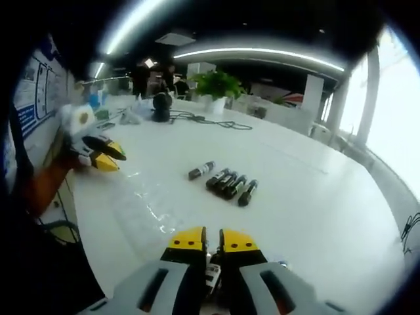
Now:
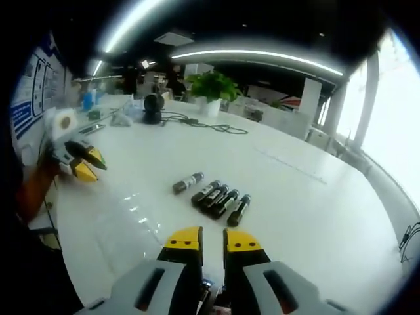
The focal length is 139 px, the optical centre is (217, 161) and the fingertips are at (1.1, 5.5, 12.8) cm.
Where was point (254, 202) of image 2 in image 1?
[261, 186]
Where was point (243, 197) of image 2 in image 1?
[251, 182]
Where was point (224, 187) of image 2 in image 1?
[234, 173]
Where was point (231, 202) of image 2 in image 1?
[241, 185]
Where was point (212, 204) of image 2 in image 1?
[225, 187]
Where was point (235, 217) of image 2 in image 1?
[246, 196]
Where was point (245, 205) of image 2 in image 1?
[253, 187]
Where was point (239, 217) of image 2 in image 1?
[249, 197]
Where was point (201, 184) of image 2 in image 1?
[213, 171]
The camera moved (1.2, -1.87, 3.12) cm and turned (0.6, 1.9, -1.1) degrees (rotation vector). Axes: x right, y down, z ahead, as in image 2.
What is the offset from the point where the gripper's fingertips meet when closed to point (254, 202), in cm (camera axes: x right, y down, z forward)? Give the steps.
Match in image 1: (261, 186)
Lens distortion: small
Corrected for the turn = (261, 186) rotated by (-0.6, -1.9, 1.1) degrees = (256, 188)
Disparity in y = 188 - 202 = -14 px
Pixels from centre = 188 - 161 = 27 px
Depth = (focal length · move down - pixels from centre · move ahead) / disparity = (139 · (-1.87) - 27 · 3.12) / (-14) = (-259.93 - 84.24) / (-14) = -344.17 / (-14) = 24.6 cm
Right of the camera ≈ 7.0 cm
Down from the camera ≈ 7.6 cm
From the fingertips = (right, down, depth) - fingertips = (7.0, 7.6, 24.6) - (1.1, 5.5, 12.8) = (5.9, 2.1, 11.8) cm
Between the fingers? no
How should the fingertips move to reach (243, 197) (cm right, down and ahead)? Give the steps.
Match in image 1: (251, 182)
Lens distortion: too large to triangulate
Estimated depth ≈ 23.2 cm
Right of the camera ≈ 4.5 cm
Down from the camera ≈ 6.3 cm
From the fingertips = (right, down, depth) - fingertips = (4.5, 6.3, 23.2) - (1.1, 5.5, 12.8) = (3.4, 0.8, 10.4) cm
Between the fingers? no
